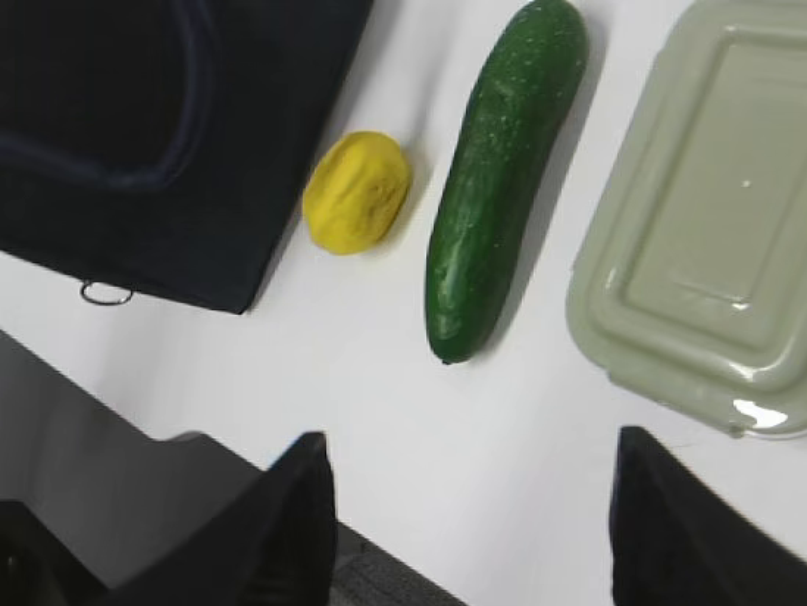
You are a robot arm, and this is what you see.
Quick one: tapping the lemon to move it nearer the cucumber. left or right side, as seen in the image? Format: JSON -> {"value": "left"}
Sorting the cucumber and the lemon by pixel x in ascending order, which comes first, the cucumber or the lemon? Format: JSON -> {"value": "the lemon"}
